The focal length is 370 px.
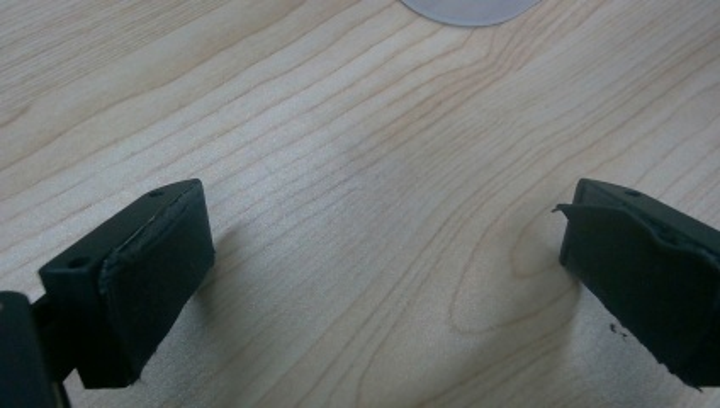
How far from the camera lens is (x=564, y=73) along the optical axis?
0.394ft

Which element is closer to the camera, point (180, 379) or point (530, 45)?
point (180, 379)

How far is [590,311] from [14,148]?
167 mm

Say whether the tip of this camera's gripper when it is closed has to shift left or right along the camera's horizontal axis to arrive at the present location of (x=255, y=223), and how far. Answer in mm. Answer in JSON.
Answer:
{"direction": "left", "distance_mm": 38}

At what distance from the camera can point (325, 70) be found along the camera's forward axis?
120 millimetres

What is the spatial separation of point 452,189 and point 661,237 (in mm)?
49

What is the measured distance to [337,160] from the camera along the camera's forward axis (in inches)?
4.24

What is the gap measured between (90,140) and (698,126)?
0.185 metres

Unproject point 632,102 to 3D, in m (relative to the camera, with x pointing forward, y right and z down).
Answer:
(0.116, 0.086, -0.032)

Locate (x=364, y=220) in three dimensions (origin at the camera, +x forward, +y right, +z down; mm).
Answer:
(101, 1, 4)

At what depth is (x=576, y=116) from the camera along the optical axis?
114mm

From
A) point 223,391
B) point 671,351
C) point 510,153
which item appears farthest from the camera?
point 510,153

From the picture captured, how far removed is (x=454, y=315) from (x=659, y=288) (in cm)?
4.2

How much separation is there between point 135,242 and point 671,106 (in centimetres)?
15.1

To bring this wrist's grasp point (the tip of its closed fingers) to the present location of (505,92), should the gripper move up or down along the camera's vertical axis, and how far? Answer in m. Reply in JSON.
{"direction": "up", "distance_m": 0.037}

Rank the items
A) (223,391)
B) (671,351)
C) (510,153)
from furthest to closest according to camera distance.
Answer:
1. (510,153)
2. (223,391)
3. (671,351)

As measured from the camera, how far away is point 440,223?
0.329 feet

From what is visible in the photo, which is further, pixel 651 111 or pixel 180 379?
pixel 651 111

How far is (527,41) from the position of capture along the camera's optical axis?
0.125 m

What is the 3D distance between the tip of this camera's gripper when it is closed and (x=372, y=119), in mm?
28

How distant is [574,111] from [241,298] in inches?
4.43

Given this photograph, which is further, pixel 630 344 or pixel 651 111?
pixel 651 111

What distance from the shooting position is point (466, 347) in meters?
0.088

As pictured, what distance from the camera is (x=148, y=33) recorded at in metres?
0.126

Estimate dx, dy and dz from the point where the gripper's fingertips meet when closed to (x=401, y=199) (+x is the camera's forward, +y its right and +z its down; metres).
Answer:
(-0.009, 0.002, -0.003)

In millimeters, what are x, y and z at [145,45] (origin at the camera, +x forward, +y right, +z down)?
(124, -73, -54)

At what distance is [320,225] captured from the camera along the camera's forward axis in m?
0.100
